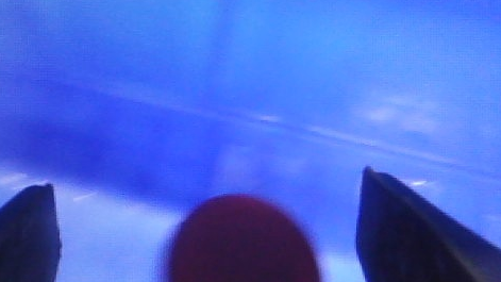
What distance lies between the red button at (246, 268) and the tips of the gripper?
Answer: 17mm
